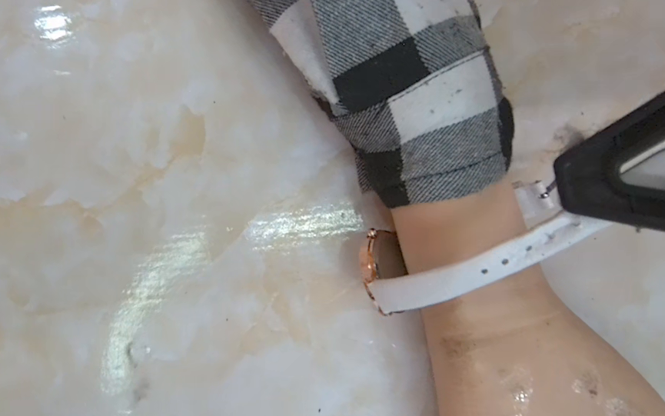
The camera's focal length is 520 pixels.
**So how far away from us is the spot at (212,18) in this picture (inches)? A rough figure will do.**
8

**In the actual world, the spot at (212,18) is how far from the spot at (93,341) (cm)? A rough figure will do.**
14

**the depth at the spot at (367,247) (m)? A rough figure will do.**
0.22

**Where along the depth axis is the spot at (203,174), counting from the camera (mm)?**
210

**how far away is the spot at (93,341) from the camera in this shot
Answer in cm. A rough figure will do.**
20

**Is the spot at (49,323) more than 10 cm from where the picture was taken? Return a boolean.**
True

